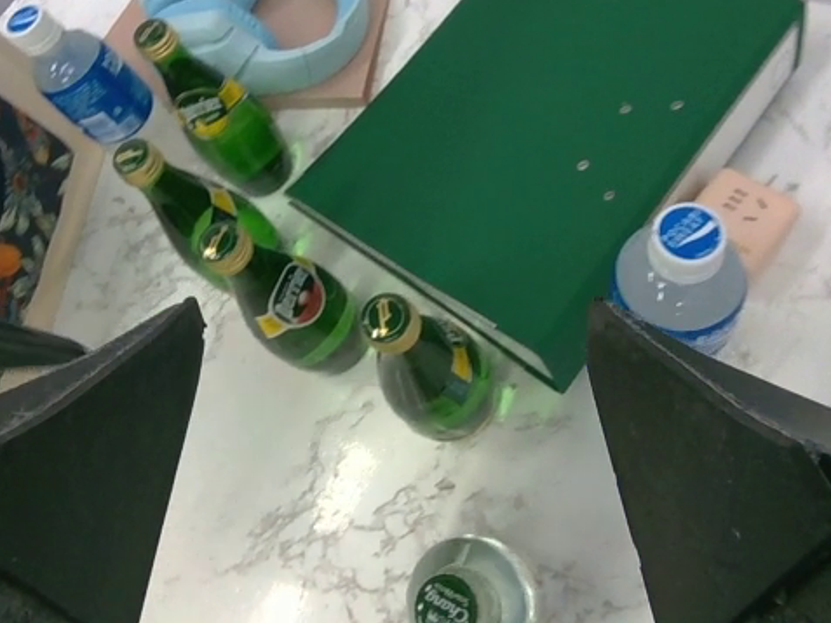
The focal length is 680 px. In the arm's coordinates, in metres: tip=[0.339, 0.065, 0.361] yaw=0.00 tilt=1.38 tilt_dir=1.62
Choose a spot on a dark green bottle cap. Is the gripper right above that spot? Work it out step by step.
Dark green bottle cap: pixel (445, 608)
Going straight down, the gripper lands at: (522, 507)
Offset right in the picture: about -0.023 m
Offset up in the picture: about -0.057 m
Picture right, in the arm's axes = (cos(yaw), sin(yaw)) = (cos(0.00), sin(0.00)) = (1.000, 0.000)
Picture up, in the arm's axes = (-sin(yaw), cos(yaw)) = (0.000, 1.000)
Move = offset right * picture right + offset up * picture up = -0.023 * (1.000, 0.000) + (-0.057) * (0.000, 1.000) = (-0.023, -0.057) m
Target = tip + move = (0.339, 0.065) + (-0.023, -0.057) = (0.316, 0.008) m
Length of the move = sqrt((-0.023)^2 + (-0.057)^2) = 0.061 m
Lined up (within 0.02 m)? 0.061 >= 0.02, so no
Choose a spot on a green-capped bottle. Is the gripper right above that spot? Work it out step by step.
Green-capped bottle: pixel (232, 131)
Going straight down, the gripper lands at: (522, 507)
Offset right in the picture: about -0.192 m
Offset up in the picture: about 0.267 m
Picture right, in the arm's axes = (cos(yaw), sin(yaw)) = (cos(0.00), sin(0.00)) = (1.000, 0.000)
Picture up, in the arm's axes = (-sin(yaw), cos(yaw)) = (0.000, 1.000)
Move = offset right * picture right + offset up * picture up = -0.192 * (1.000, 0.000) + 0.267 * (0.000, 1.000) = (-0.192, 0.267) m
Target = tip + move = (0.339, 0.065) + (-0.192, 0.267) = (0.147, 0.332) m
Length of the move = sqrt((-0.192)^2 + 0.267^2) = 0.329 m
Lined up (within 0.02 m)? 0.329 >= 0.02, so no
